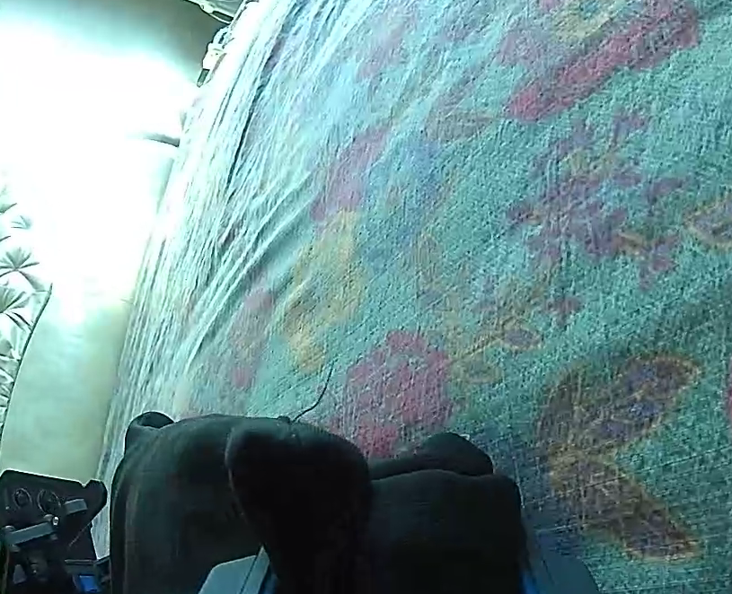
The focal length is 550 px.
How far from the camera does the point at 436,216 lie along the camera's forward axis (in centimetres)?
19.1

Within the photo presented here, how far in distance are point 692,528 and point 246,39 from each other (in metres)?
1.402

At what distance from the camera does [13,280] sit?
4.395ft

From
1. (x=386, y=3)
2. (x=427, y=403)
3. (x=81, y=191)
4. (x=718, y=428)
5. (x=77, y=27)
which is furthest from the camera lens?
(x=77, y=27)

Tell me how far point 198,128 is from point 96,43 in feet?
3.789

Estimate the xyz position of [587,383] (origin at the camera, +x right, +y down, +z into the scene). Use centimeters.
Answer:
(4.6, 1.7, 10.7)

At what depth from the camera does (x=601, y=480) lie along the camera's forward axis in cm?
9.5

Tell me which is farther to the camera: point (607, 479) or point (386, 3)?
point (386, 3)

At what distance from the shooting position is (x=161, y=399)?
2.172 ft

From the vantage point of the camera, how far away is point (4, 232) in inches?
55.48

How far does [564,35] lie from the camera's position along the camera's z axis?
15.4cm

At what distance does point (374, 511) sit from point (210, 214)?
2.229 ft

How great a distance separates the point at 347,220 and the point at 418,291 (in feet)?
0.286

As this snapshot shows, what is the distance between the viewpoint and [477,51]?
201mm

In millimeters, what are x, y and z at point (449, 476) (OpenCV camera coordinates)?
(16, 34, 99)

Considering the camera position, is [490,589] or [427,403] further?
[427,403]

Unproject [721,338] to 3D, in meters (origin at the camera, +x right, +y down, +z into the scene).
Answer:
(0.062, 0.005, 0.082)

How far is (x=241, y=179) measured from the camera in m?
0.588

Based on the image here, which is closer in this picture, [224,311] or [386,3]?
[386,3]

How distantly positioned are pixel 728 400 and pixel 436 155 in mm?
150

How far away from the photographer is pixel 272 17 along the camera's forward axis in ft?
2.988

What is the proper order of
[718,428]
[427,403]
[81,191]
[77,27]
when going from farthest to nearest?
[77,27] > [81,191] > [427,403] > [718,428]

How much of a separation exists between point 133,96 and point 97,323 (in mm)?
894
